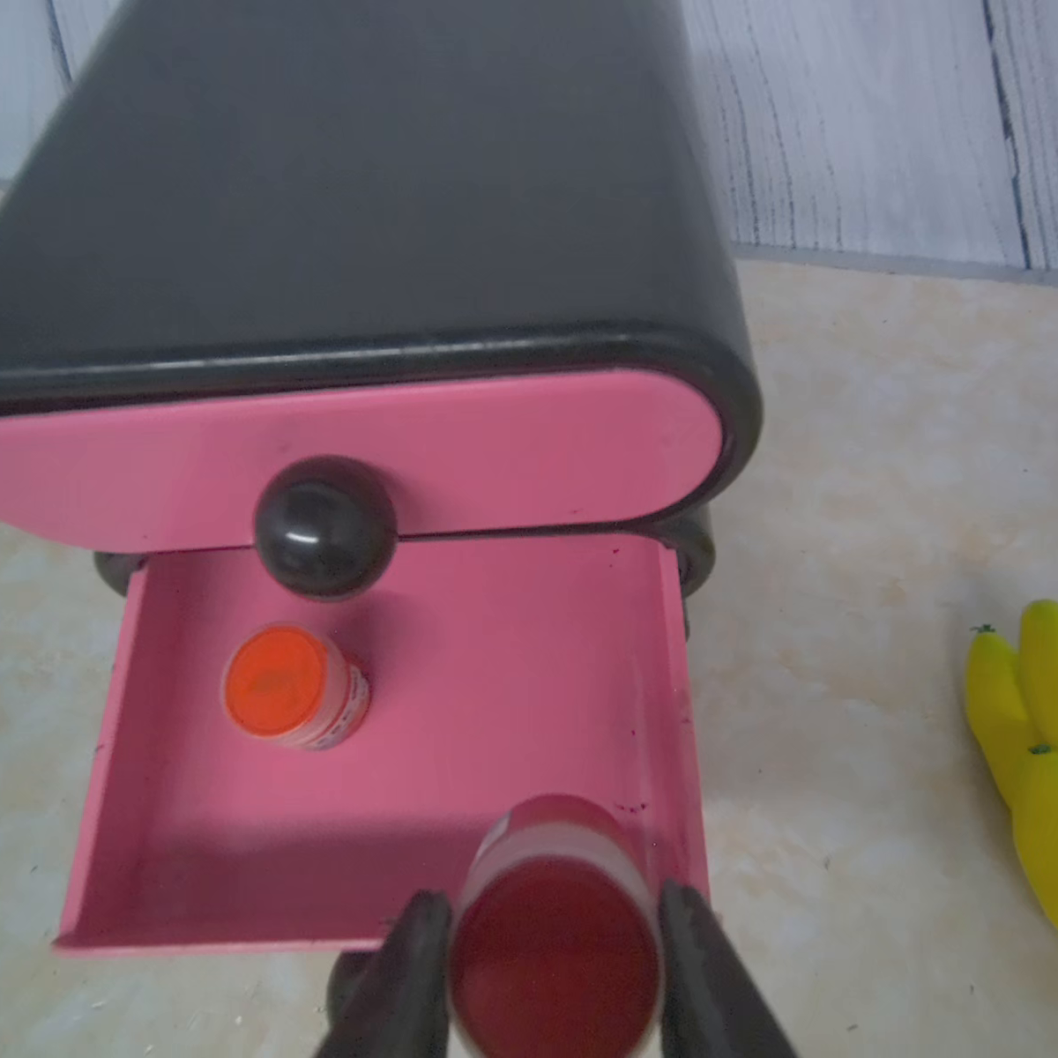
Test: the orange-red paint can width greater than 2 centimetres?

yep

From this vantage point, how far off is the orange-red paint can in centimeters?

17.0 centimetres

